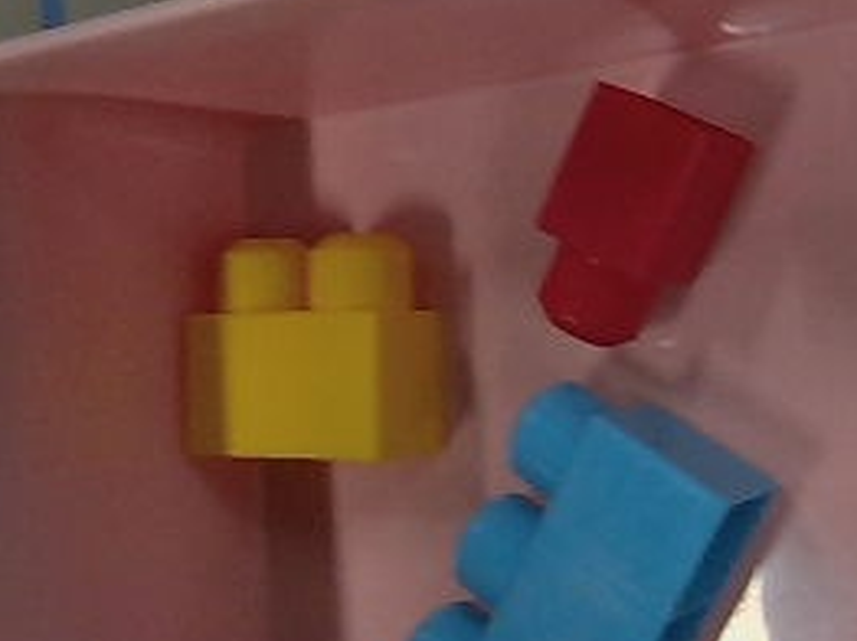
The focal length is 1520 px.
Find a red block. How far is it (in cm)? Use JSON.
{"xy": [646, 178], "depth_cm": 35.1}
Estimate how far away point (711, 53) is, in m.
0.368
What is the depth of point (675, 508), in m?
0.336
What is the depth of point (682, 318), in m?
0.373
